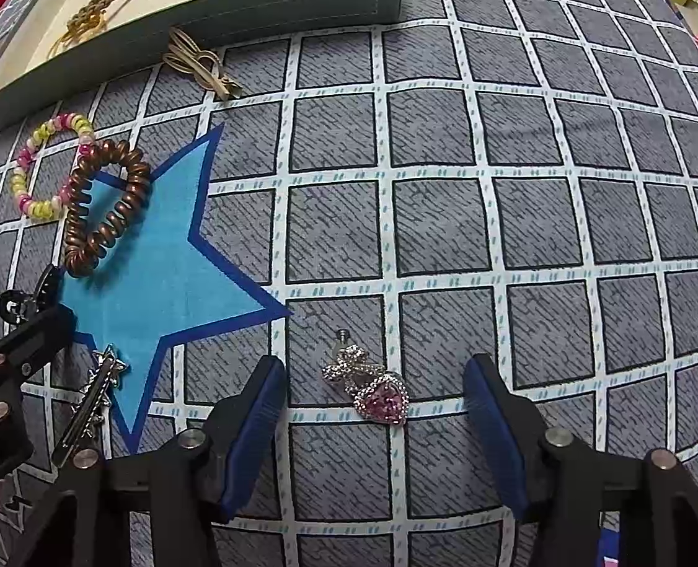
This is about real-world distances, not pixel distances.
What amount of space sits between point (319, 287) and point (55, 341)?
114 mm

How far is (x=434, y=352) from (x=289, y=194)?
7.7 cm

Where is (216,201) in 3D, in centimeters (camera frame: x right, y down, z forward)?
(-5.2, -3.2, 14.0)

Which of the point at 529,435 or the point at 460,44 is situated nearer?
the point at 529,435

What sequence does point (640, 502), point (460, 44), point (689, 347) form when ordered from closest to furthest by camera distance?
1. point (640, 502)
2. point (689, 347)
3. point (460, 44)

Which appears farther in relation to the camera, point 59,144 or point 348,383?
point 59,144

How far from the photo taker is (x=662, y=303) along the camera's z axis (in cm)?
11.9

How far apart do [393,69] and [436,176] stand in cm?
5.7

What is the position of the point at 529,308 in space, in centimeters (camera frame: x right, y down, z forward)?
(6.4, 0.9, 12.4)

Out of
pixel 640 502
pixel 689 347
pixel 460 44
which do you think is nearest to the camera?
pixel 640 502

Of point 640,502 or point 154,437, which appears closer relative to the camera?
point 640,502

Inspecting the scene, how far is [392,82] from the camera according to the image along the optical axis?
14.6cm

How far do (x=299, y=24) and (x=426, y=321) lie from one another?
14.3 cm

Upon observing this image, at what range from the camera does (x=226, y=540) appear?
114mm

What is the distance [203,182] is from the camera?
0.142 m

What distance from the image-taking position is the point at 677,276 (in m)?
0.121

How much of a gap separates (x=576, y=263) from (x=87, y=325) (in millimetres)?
199

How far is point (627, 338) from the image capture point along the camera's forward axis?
0.118 metres

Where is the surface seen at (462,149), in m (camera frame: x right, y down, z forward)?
(0.044, -0.052, 0.138)

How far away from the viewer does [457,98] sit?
0.143 metres

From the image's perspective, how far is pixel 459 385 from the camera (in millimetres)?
121

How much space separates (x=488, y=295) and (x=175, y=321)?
11.4 centimetres

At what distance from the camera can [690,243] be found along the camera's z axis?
0.123m
